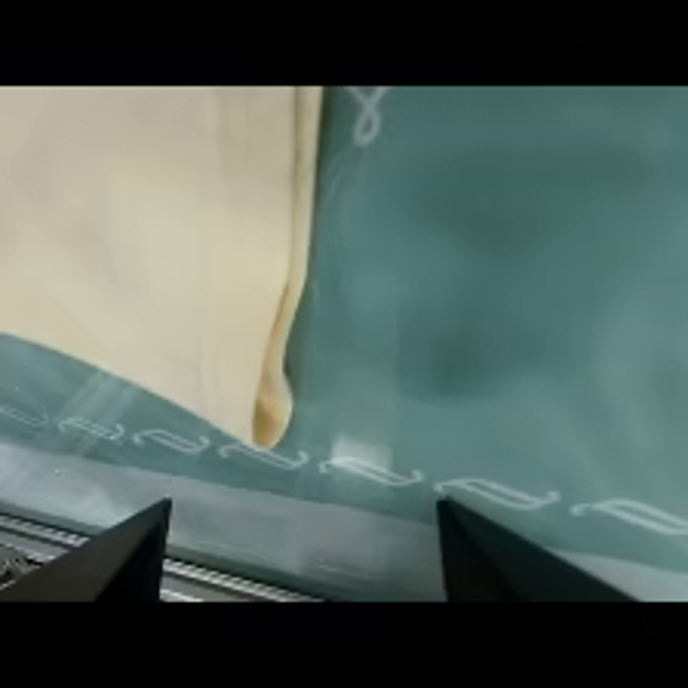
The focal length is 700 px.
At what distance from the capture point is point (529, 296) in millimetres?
156

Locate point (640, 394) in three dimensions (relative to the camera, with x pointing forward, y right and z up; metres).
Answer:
(0.163, 0.079, -0.003)

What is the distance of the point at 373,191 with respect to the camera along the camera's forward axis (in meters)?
0.154

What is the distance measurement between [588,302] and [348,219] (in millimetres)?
56

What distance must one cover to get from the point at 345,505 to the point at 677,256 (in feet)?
0.457

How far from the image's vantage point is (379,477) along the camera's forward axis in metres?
0.226

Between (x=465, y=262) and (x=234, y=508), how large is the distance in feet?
0.512

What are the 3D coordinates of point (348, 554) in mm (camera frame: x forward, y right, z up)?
(267, 19, -65)

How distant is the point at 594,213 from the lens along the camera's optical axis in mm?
137

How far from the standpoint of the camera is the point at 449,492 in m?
0.217

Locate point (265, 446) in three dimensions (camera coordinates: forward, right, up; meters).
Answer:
(0.235, -0.011, -0.022)

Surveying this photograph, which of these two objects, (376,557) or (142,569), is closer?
(142,569)

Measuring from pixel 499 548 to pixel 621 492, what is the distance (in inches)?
1.98

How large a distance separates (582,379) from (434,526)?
0.084 meters

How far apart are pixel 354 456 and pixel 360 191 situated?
94 mm

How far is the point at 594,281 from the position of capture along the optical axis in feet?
0.484

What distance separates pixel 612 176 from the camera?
5.15 inches

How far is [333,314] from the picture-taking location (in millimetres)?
185

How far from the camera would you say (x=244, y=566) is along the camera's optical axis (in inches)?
12.24

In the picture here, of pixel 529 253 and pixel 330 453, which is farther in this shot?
pixel 330 453

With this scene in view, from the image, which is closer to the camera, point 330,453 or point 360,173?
point 360,173
